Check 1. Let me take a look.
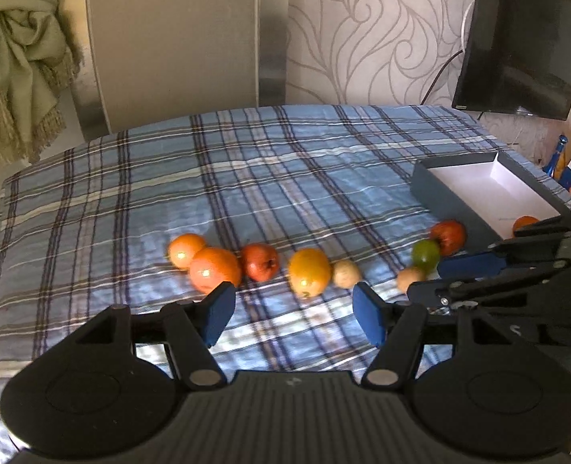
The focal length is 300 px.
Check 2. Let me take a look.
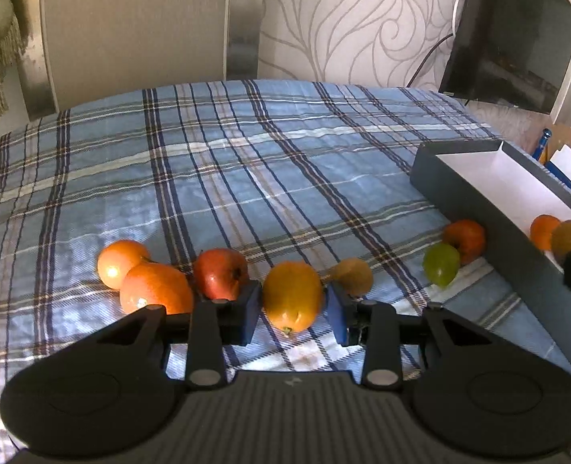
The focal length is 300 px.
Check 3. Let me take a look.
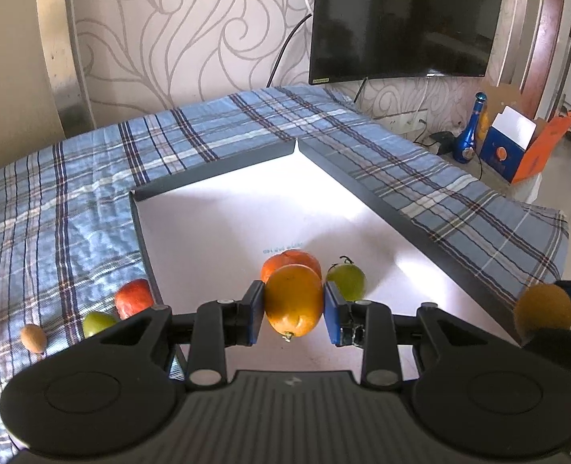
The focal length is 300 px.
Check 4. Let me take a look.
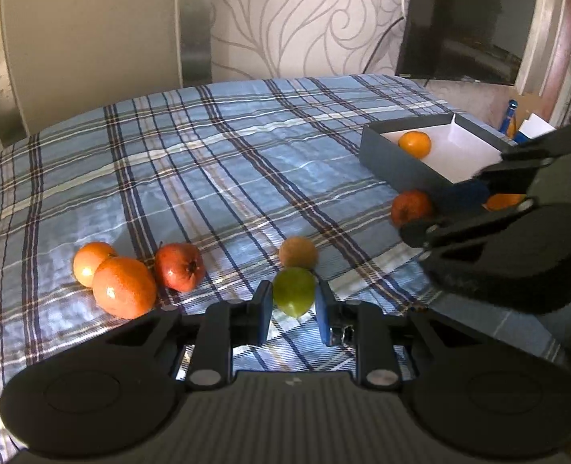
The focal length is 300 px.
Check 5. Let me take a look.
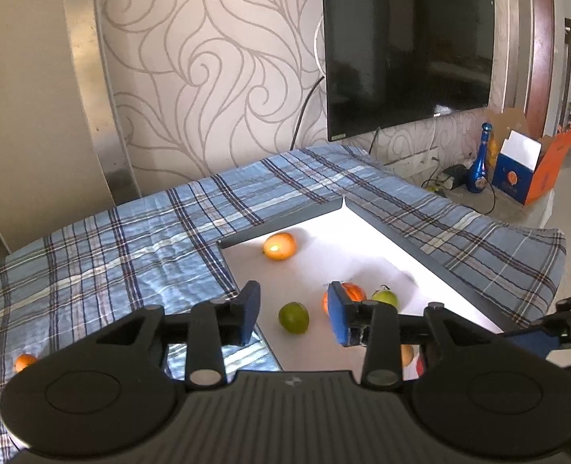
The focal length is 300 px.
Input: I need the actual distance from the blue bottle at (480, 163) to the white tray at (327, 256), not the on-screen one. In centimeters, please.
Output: 110.1 centimetres
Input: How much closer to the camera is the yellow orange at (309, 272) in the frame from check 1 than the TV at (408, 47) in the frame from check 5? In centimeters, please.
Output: 44.2 centimetres
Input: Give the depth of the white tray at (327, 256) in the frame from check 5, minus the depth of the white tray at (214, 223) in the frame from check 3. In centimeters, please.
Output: 8.8 centimetres
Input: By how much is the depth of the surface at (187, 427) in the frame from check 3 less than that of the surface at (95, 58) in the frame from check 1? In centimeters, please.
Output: 31.8 centimetres
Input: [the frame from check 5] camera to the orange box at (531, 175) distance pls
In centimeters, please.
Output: 94.5 centimetres
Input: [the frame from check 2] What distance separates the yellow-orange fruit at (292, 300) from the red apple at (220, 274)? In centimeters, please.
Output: 3.9 centimetres
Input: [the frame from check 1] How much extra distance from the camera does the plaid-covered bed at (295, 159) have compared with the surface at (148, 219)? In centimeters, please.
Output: 8.6 centimetres
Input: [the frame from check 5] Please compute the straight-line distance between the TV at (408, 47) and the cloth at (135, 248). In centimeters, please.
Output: 80.8 centimetres
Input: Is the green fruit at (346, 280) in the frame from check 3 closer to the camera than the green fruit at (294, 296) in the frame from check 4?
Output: No
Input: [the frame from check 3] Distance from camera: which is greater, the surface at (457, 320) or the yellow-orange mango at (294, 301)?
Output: The yellow-orange mango at (294, 301)
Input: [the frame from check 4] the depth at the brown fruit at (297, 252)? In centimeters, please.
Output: 18.8 centimetres
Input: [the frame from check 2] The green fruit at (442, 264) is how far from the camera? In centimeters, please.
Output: 17.8 centimetres
